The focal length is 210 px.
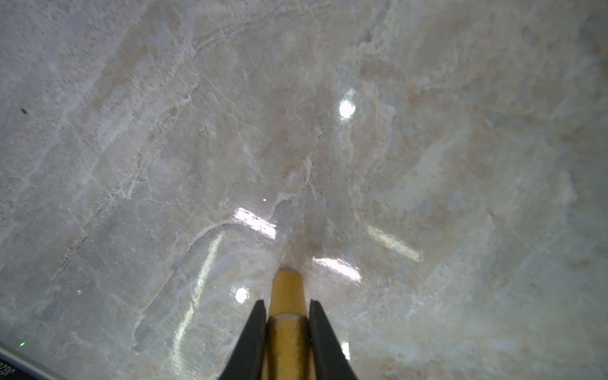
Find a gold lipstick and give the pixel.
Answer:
(285, 285)

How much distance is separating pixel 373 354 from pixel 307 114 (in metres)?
0.135

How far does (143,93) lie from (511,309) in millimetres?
214

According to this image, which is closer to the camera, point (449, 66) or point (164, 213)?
point (449, 66)

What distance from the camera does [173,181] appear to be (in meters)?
0.119

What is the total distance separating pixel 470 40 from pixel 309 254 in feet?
0.367

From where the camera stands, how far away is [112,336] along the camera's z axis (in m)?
0.160

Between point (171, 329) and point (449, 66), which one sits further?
point (171, 329)

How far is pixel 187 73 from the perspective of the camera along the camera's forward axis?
102 millimetres

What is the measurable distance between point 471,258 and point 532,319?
0.149 ft

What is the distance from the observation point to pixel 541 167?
0.298ft

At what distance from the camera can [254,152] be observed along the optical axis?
10.7 centimetres

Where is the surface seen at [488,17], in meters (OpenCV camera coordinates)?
(0.075, -0.061, 0.081)

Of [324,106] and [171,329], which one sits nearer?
[324,106]

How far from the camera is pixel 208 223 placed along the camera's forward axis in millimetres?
122

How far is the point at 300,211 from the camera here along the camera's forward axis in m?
0.112

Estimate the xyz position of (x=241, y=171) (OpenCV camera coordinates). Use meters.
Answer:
(-0.026, -0.009, 0.111)

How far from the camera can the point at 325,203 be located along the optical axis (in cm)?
10.9
